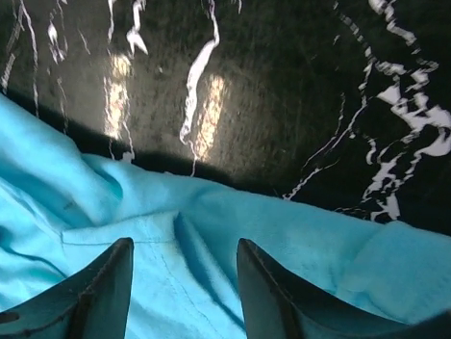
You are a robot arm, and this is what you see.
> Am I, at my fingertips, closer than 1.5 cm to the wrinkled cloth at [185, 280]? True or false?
false
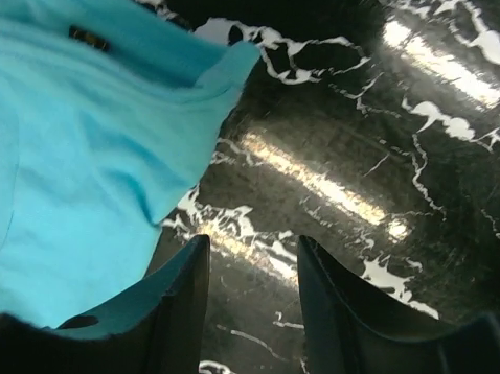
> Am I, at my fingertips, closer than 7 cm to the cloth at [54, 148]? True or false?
false
